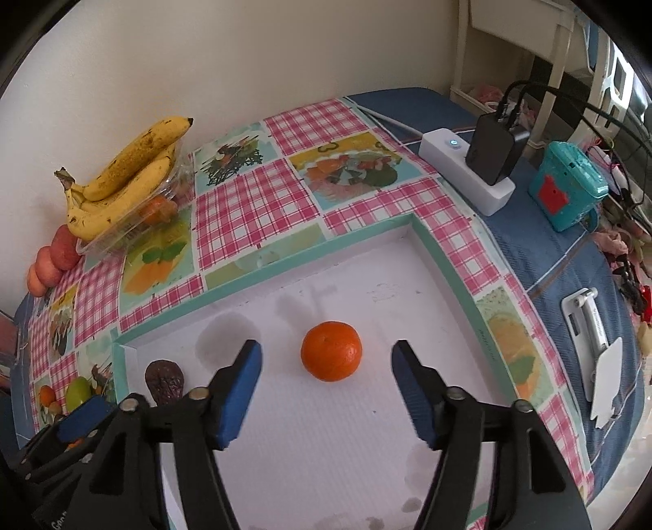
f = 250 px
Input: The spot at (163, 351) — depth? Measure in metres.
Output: Approximately 0.187 m.
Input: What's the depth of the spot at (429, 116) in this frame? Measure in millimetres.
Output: 300 mm from the camera.
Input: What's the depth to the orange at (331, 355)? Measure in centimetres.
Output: Somewhere near 14.4 cm.
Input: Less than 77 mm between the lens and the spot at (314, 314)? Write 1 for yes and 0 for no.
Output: 0
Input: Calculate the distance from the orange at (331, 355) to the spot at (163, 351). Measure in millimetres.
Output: 158 mm
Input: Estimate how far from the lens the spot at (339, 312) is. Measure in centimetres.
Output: It's roughly 18.6 cm from the lens.
